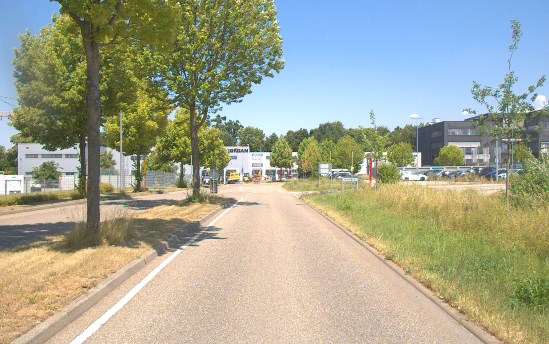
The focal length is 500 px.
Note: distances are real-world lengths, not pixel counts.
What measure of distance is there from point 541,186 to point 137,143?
1053 inches

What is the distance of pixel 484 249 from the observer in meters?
8.57

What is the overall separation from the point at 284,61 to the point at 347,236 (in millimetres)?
12856

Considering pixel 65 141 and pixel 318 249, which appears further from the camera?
pixel 65 141

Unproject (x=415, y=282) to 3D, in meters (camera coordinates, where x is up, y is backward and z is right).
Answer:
(-1.47, -6.91, 1.97)

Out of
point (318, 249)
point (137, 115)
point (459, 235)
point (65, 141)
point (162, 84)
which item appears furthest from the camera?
point (137, 115)

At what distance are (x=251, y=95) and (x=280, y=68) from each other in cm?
186

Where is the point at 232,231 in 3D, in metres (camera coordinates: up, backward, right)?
(-1.48, -12.89, -1.09)

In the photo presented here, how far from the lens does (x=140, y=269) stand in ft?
24.7

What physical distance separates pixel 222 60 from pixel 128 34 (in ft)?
36.2

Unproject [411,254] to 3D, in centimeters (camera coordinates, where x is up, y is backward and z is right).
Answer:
(-132, -833, 231)

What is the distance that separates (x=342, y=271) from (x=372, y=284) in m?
0.97

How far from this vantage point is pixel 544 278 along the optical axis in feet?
18.0

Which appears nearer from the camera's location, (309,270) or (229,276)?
(229,276)

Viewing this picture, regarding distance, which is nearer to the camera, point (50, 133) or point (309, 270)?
point (309, 270)

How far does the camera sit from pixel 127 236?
9155mm

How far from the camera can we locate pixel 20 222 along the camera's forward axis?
1459 centimetres

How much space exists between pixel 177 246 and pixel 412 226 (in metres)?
5.79

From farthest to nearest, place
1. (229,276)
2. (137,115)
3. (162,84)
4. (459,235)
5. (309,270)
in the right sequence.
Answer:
(137,115) > (162,84) > (459,235) > (309,270) > (229,276)

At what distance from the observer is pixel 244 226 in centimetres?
1430

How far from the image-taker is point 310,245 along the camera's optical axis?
10.5m

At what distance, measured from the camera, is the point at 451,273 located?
6.69 m

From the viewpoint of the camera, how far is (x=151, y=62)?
17.6 metres
